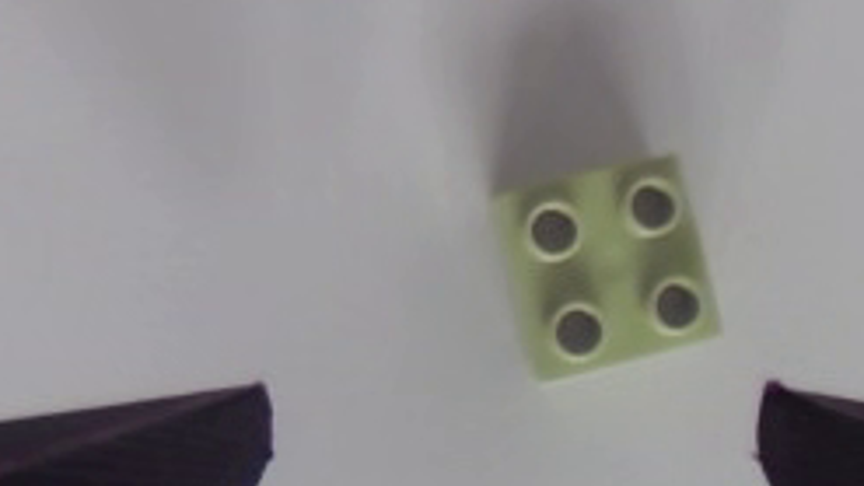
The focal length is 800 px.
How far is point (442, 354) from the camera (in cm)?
14.3
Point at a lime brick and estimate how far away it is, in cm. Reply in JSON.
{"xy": [610, 270], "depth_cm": 12.7}
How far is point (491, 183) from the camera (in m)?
0.15
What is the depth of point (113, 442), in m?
0.07
